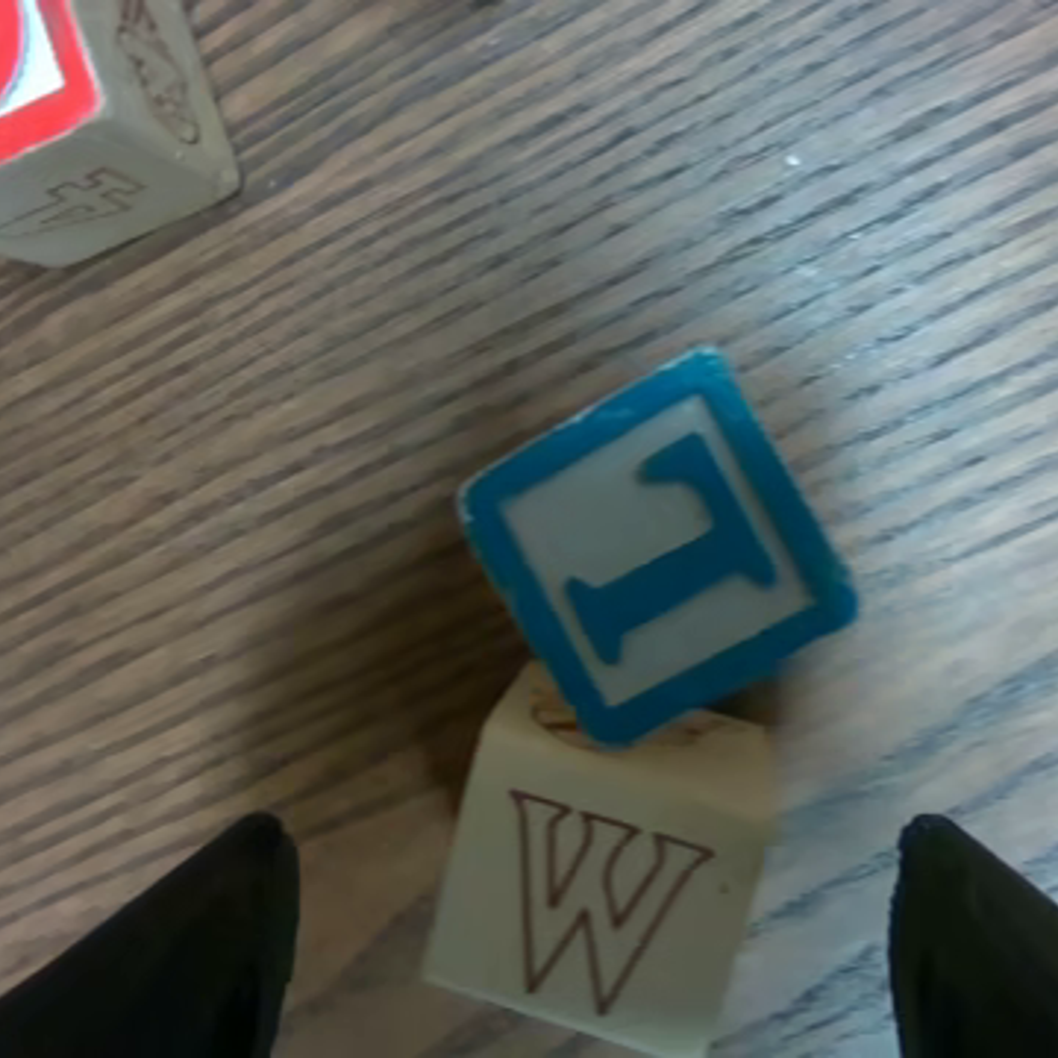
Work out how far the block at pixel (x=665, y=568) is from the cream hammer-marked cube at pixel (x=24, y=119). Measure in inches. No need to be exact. Straight line: 3 inches.
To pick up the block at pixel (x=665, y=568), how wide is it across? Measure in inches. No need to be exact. Around 1 inch, I'd say.
